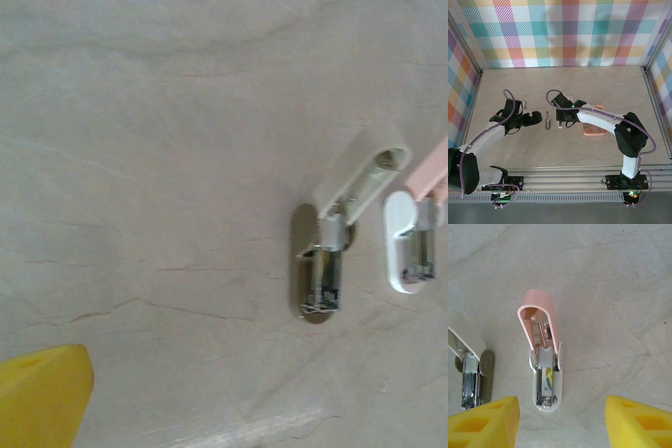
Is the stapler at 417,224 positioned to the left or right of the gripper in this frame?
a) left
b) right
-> b
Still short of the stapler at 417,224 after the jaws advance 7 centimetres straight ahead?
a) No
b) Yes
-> b
